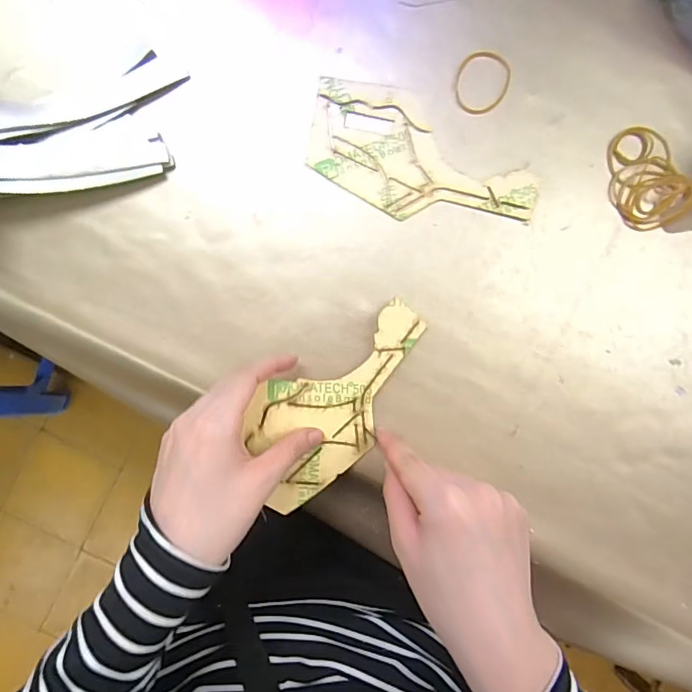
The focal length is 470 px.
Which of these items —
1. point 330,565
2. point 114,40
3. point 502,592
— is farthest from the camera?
point 330,565

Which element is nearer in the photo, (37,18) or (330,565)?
(37,18)

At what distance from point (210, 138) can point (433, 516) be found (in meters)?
0.292

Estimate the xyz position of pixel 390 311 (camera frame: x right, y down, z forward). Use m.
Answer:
(0.031, -0.024, 0.329)

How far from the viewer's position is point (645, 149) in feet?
1.104

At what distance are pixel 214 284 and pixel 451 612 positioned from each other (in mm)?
253

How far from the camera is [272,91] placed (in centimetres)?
33.8

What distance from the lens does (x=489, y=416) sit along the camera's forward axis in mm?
340

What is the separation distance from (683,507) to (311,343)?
0.291 metres

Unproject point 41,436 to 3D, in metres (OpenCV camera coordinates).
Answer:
(-0.664, 0.197, 1.034)

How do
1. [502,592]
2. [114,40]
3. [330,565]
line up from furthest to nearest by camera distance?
[330,565], [114,40], [502,592]

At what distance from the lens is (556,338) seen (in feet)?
1.115

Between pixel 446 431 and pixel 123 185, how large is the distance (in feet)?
0.947

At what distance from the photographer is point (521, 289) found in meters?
0.337

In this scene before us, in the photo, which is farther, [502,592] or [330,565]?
[330,565]

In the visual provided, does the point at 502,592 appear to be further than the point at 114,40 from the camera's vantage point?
No

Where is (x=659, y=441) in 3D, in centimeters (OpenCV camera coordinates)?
(22.3, 6.8, 33.8)

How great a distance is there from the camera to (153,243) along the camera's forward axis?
33.8 centimetres

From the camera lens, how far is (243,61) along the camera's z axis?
1.106 ft

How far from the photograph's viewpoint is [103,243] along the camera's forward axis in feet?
1.107

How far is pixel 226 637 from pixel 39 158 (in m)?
0.364

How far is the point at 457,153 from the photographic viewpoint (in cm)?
33.8

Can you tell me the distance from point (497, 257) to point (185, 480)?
251 millimetres
